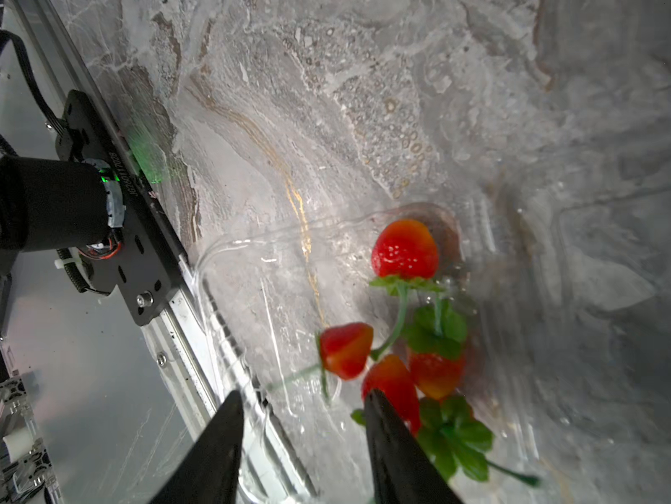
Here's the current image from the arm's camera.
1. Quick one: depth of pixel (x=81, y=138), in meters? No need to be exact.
roughly 0.23 m
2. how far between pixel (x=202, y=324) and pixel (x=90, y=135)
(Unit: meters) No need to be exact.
roughly 0.18 m
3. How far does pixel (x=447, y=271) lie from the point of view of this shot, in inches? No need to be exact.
roughly 5 in
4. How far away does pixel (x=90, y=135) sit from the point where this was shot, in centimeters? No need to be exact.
roughly 22 cm
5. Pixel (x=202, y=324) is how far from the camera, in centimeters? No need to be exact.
roughly 20 cm
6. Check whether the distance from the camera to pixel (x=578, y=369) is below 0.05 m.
no
